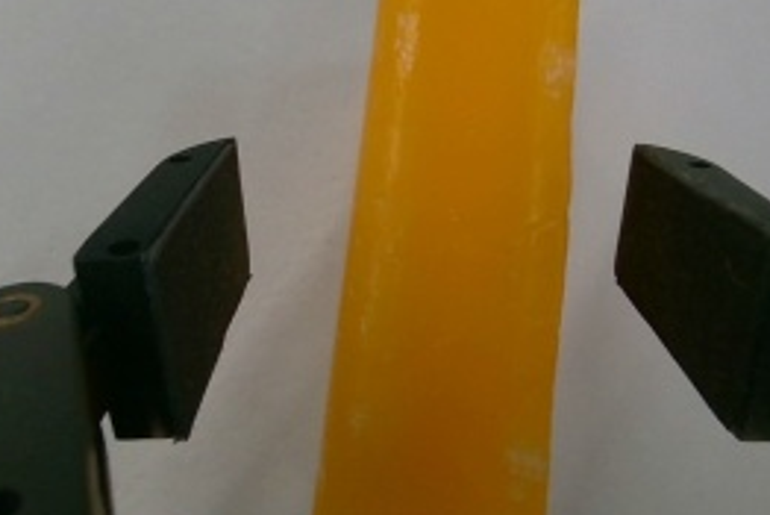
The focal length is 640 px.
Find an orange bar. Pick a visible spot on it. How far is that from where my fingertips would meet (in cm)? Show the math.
Where the fingertips would meet: at (419, 175), depth ≈ 10.8 cm
Orange bar: at (436, 460), depth ≈ 8.0 cm
Forward = object depth - fingertip depth = 8.0 - 10.8 = -2.8 cm
Right of the fingertips ≈ 0.1 cm
Down from the fingertips ≈ 3.7 cm
Total distance = √(forward² + right² + down²) = √((-2.8)² + 0.1² + 3.7²) = 4.6 cm
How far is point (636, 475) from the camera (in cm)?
14.1
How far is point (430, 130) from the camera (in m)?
0.09
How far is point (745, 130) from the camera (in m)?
0.16
